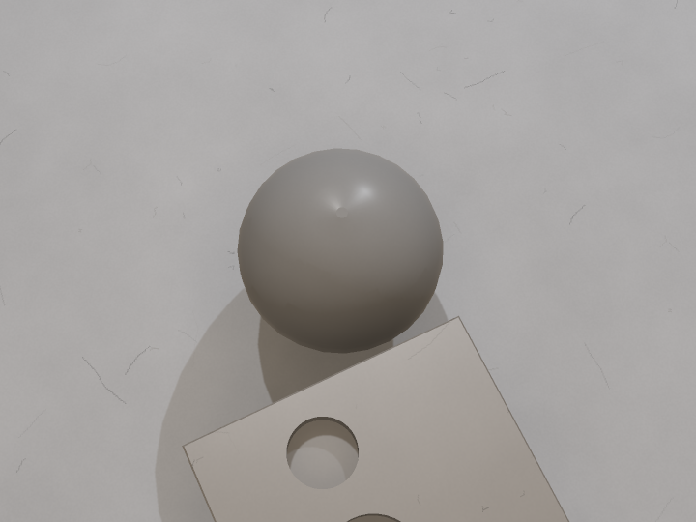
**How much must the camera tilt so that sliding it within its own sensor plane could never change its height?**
19 degrees

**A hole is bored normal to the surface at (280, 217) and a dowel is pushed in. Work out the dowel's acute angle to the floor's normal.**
36 degrees

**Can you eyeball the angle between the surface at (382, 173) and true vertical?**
53 degrees

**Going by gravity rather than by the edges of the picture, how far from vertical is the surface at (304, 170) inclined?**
53 degrees

